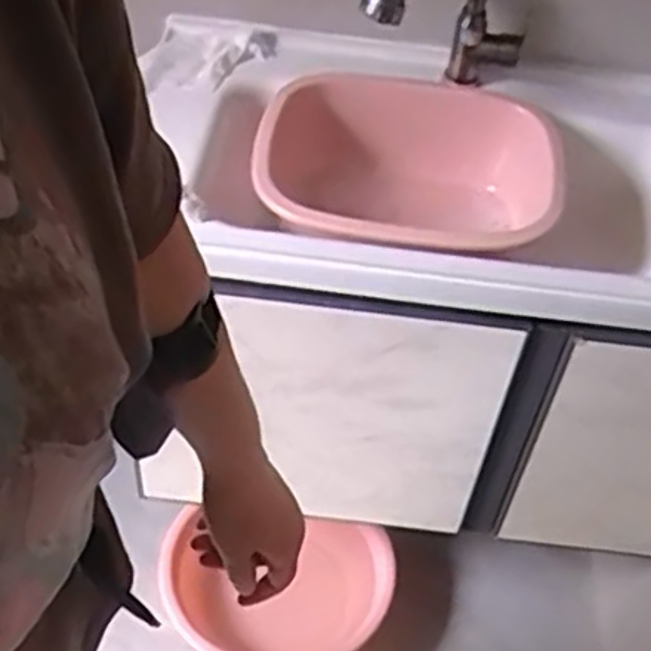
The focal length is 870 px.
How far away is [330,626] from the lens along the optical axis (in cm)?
135.4

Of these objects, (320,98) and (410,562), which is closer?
(320,98)

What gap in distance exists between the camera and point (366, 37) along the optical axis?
110.6cm

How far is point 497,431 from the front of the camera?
1031mm

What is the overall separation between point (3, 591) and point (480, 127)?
937mm

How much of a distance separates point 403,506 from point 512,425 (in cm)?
20.9

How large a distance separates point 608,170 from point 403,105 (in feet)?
0.886

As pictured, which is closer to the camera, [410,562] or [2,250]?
[2,250]

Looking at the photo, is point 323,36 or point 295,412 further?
point 323,36

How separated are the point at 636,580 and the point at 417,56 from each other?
0.818 meters

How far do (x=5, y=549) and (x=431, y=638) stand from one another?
4.097ft

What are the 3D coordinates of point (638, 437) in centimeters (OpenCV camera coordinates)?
(37.0, 13.2, 101.3)

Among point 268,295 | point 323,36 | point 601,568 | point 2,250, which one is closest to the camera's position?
point 2,250

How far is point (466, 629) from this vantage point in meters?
1.374

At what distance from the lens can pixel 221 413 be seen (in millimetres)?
576

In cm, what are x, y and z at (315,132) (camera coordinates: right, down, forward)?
(-1.2, -25.0, 115.0)

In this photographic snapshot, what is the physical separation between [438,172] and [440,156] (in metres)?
0.020

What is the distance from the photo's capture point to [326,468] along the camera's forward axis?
3.526ft

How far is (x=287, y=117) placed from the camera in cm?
115.1

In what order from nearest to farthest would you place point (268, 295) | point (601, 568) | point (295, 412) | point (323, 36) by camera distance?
point (268, 295) → point (295, 412) → point (323, 36) → point (601, 568)

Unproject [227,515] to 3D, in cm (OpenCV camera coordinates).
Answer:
(-6.9, 13.3, 60.4)

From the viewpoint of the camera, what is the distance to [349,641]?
4.433ft

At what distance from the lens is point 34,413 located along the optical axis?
0.225 m
